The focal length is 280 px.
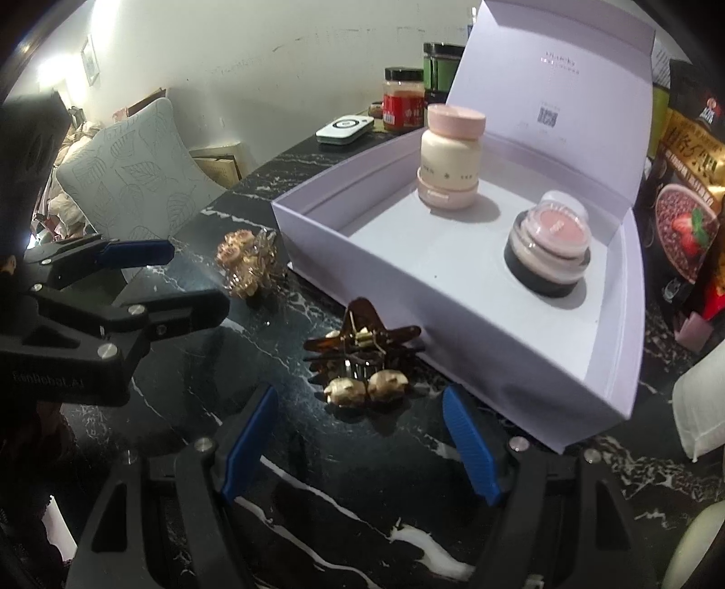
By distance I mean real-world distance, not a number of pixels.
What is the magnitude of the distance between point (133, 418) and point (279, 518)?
13.1 centimetres

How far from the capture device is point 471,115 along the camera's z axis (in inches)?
6.58

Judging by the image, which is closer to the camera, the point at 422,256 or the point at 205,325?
the point at 205,325

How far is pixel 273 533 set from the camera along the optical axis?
0.342 feet

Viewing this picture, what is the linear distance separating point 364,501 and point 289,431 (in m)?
0.055

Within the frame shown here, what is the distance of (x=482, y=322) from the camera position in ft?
0.333

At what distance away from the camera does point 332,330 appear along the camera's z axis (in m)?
0.173

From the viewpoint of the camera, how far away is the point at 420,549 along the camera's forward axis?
0.096 m

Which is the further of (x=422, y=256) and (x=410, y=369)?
(x=422, y=256)

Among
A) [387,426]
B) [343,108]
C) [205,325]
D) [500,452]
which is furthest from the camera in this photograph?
[343,108]

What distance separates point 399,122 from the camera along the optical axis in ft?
1.130

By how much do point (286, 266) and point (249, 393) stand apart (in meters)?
0.103

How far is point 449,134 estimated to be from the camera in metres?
0.179

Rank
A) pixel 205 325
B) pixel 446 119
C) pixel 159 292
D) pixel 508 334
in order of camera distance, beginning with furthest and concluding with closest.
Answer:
pixel 159 292 > pixel 446 119 > pixel 205 325 > pixel 508 334

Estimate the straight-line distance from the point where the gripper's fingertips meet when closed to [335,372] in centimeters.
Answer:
1.6

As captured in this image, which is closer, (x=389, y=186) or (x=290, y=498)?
(x=290, y=498)

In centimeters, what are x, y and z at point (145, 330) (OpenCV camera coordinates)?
(-7.8, 0.6, 7.8)

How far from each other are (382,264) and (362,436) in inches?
3.42

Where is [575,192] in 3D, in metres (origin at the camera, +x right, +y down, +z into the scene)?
(0.209, -0.118, 0.191)

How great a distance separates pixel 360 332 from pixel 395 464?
6.9 centimetres

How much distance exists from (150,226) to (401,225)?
757 millimetres

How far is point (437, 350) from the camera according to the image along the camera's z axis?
5.47 inches

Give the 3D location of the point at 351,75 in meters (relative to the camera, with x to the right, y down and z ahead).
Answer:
(-0.017, -0.488, 0.414)

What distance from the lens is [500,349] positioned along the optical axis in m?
0.103

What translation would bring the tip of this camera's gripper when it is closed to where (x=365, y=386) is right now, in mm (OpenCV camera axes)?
(1, -1, 2)

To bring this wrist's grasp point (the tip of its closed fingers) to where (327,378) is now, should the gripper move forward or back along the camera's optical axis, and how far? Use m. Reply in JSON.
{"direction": "forward", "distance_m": 0.026}

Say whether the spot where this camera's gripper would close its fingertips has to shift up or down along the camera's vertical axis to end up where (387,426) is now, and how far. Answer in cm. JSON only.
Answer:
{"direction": "down", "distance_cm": 2.2}
